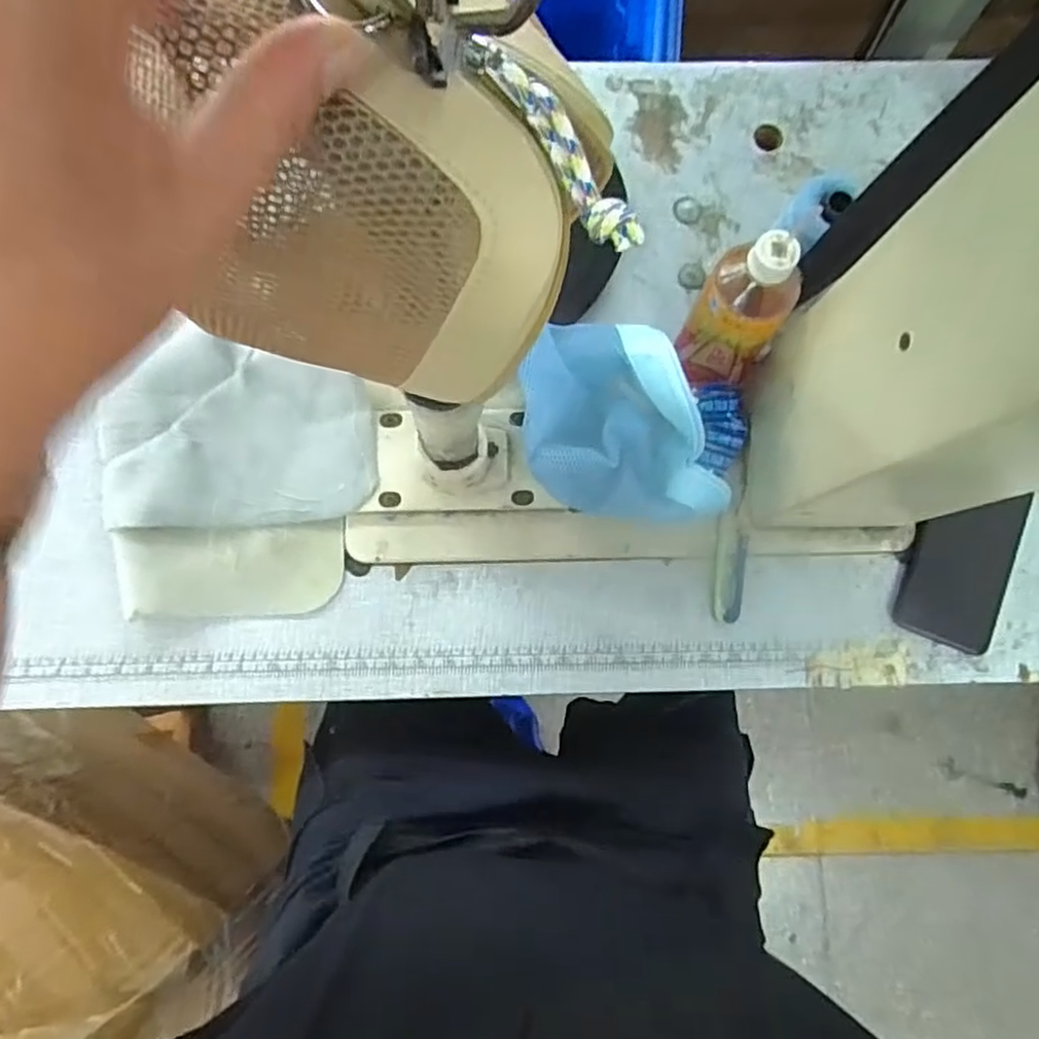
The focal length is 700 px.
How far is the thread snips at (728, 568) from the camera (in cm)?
61.8
